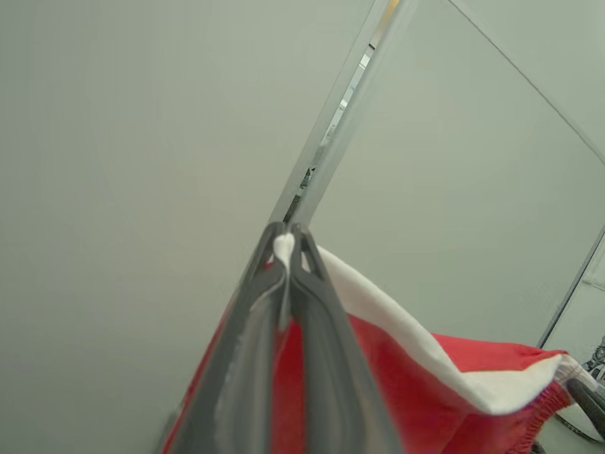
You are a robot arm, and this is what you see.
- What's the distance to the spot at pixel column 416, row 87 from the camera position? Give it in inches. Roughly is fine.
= 25
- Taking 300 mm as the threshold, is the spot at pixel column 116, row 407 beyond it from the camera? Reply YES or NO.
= YES.
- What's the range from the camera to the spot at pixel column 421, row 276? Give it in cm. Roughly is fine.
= 80
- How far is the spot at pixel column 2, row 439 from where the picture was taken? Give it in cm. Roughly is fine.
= 49
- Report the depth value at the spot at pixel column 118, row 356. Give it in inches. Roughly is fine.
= 22
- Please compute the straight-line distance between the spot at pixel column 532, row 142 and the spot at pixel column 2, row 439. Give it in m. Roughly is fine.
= 1.33
